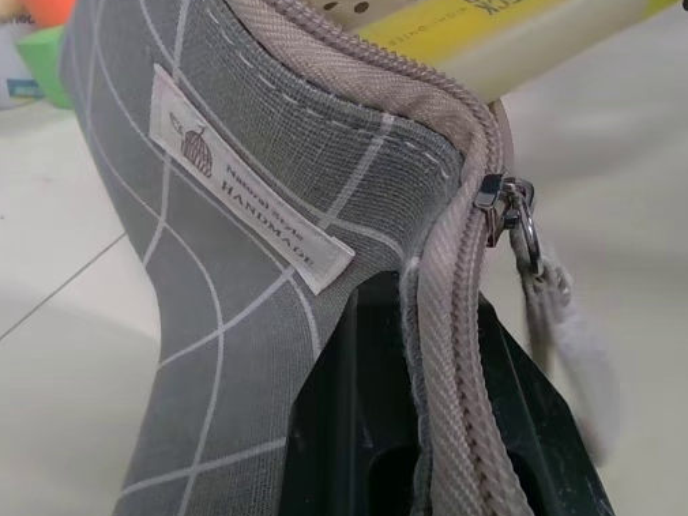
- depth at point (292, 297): 127 millimeters
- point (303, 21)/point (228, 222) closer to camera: point (303, 21)
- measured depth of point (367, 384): 64 millimeters
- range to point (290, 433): 67 millimeters
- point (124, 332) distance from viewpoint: 186 millimeters
